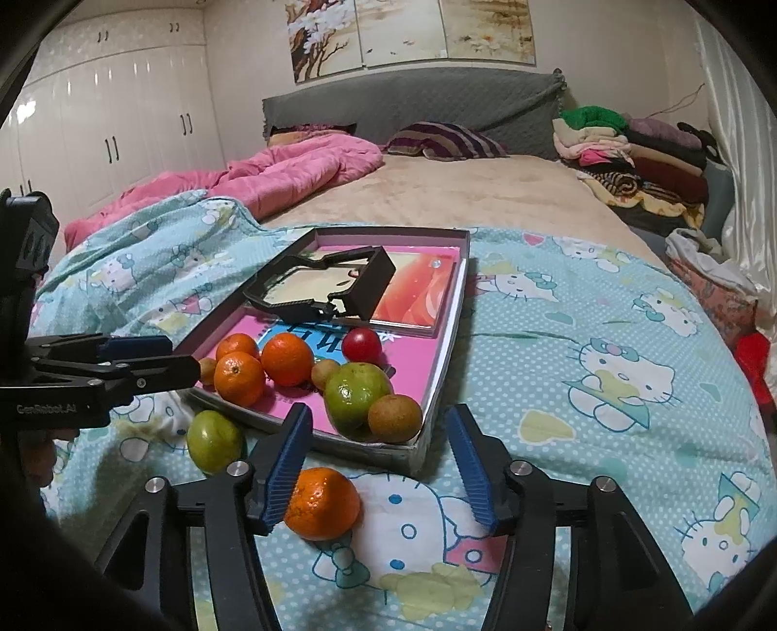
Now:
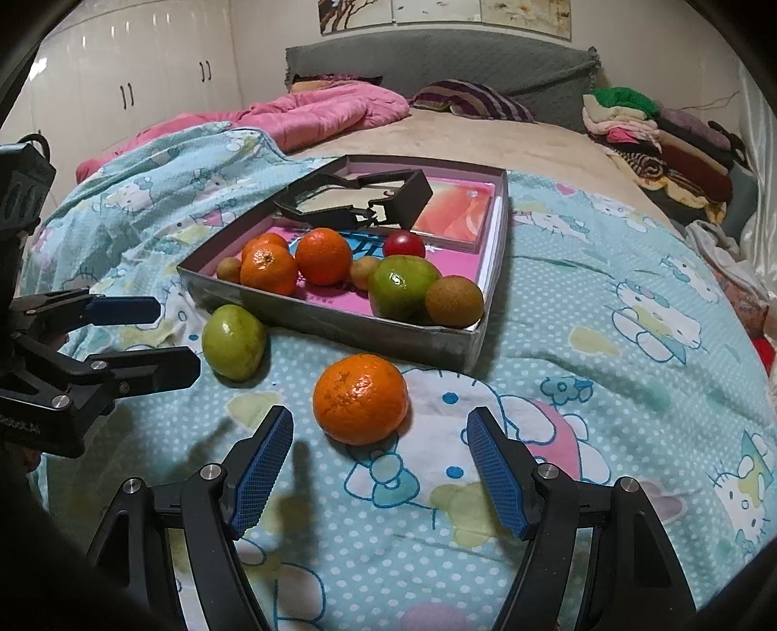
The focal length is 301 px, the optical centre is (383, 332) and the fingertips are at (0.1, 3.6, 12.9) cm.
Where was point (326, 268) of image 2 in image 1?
[289, 373]
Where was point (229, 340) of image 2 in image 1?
[209, 447]
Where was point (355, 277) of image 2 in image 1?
[315, 382]
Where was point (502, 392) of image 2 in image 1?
[443, 493]
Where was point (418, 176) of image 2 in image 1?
[379, 255]
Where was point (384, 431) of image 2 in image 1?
[340, 529]
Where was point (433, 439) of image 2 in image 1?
[380, 534]
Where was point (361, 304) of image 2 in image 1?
[321, 407]
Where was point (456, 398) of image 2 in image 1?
[400, 499]
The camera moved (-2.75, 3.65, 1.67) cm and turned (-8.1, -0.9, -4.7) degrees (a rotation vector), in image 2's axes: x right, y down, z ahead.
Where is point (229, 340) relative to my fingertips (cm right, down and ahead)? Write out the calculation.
In image 1: (209, 447)
Lens distortion: too large to triangulate
Depth by eye ≈ 15.0 cm
Right of the camera ≈ -8.5 cm
Down from the camera ≈ 0.5 cm
From the fingertips = (right, down, depth) - fingertips = (-8.5, 0.5, 15.0) - (0.1, 3.6, 12.9) = (-8.6, -3.1, 2.1) cm
Is that point where the fingertips would close? no
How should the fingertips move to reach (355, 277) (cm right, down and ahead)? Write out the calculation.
In image 1: (315, 382)
Lens distortion: small
Corrected for the turn = (315, 382) rotated by (8.1, 0.9, 4.7) degrees = (319, 334)
Disparity in y = 334 - 277 = 57 px
Pixels from centre = 334 - 332 = 2 px
Depth = (focal length * move down - pixels from centre * move ahead) / disparity = (301 * 3.65 - 2 * 1.67) / 57 = (1098.65 - 3.34) / 57 = 1095.31 / 57 = 19.2 cm
Right of the camera = (x - centre x) * depth / focal length = (355 - 383) * 19.2 / 301 = -1.8 cm
Down from the camera = (y - centre y) * depth / focal length = (277 - 332) * 19.2 / 301 = -3.5 cm
From the fingertips = (right, down, depth) - fingertips = (-1.8, -3.5, 19.2) - (0.1, 3.6, 12.9) = (-1.9, -7.1, 6.3) cm
Is that point where the fingertips would close? no
